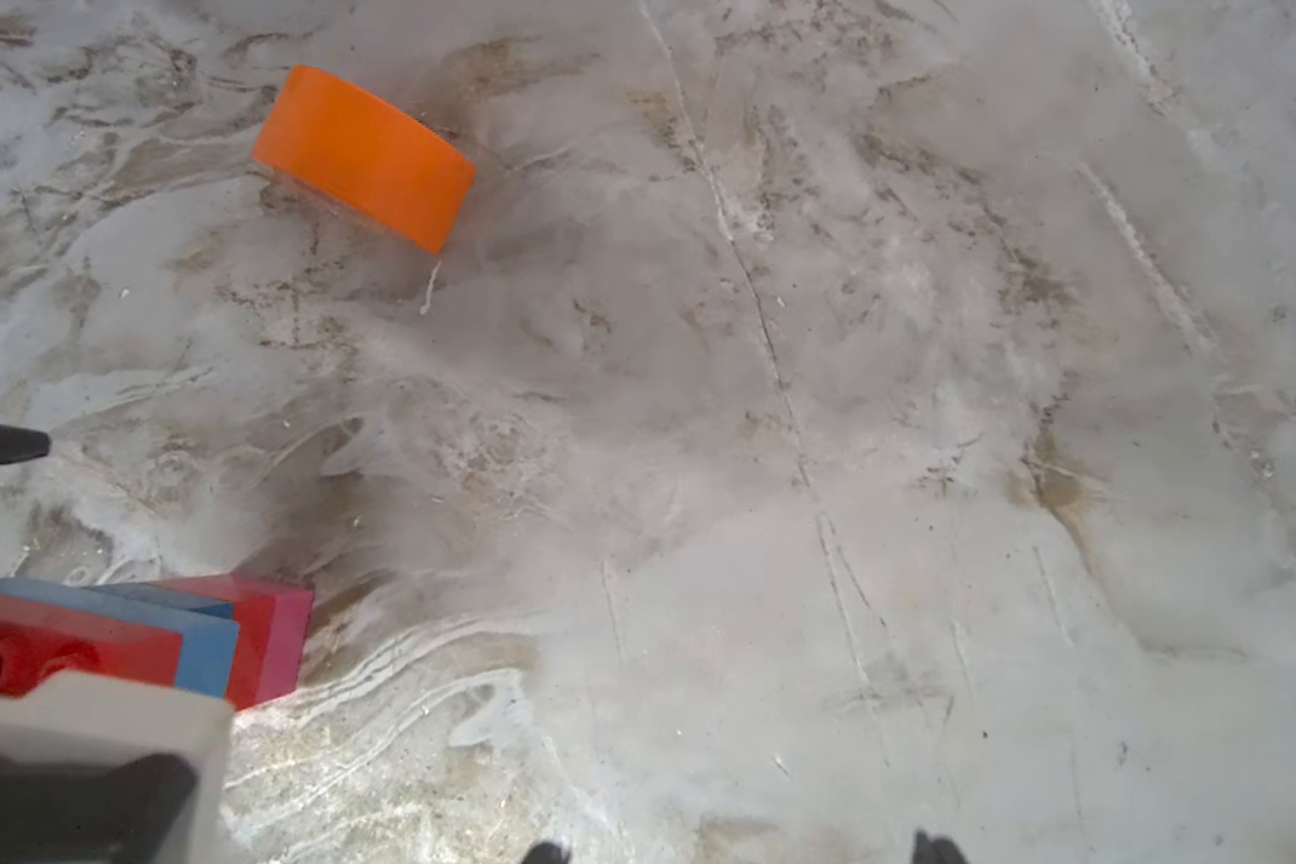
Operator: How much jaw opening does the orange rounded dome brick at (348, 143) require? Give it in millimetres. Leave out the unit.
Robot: 31
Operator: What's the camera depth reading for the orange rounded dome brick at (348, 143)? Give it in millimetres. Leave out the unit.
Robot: 249
